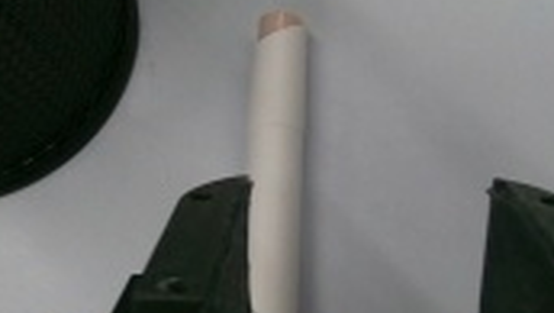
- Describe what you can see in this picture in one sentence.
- A white, pen-like stick with a brownish tip lies on a pale surface near two dark gripper fingers, with part of a black rounded object in one corner.
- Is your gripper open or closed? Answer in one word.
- Open
- I want to know how far the spot at 37,175 is from the pen seen at 281,195. Measure in centimetres.
- The pen seen at 281,195 lies at a distance from the spot at 37,175 of about 5.8 centimetres.
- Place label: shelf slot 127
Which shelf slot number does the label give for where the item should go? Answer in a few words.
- Slot 127
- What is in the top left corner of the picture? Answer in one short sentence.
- It is part of a black object with a rounded edge and a mesh-like texture.
